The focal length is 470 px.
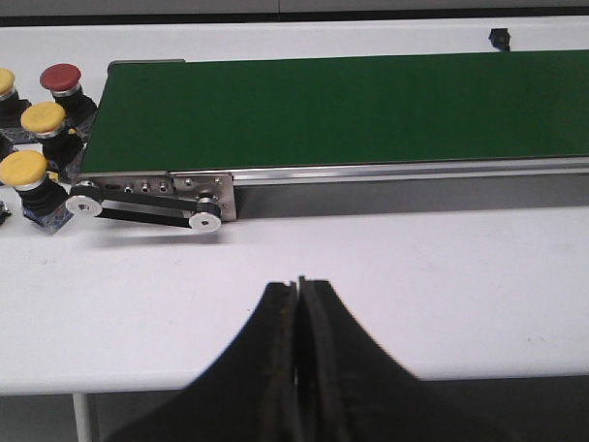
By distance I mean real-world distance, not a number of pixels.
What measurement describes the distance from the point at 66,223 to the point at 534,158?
42.7cm

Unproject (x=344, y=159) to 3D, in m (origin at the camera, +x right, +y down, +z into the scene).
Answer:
(0.043, -0.053, 0.406)

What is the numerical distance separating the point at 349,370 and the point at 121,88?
1.472 feet

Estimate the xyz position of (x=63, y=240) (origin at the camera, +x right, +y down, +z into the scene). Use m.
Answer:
(-0.213, 0.018, 0.443)

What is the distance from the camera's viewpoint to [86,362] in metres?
0.38

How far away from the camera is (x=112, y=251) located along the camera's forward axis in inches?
17.15

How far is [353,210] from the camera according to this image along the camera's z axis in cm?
46.3

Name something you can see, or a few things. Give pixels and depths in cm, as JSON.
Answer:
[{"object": "red button", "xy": [61, 78], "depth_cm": 46.3}, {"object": "green conveyor belt", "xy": [352, 105], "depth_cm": 44.7}]

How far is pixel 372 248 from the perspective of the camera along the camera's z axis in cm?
43.8

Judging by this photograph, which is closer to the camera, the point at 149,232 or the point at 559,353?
the point at 559,353

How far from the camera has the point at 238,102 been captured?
1.474 feet

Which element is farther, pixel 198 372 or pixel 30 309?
pixel 30 309

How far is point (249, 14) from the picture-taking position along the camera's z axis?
2.134ft

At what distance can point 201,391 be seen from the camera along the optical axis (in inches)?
2.82

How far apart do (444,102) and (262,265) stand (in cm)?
22.9

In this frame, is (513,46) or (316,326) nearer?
(316,326)

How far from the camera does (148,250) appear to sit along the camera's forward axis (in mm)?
436

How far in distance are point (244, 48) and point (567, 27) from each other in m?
0.43
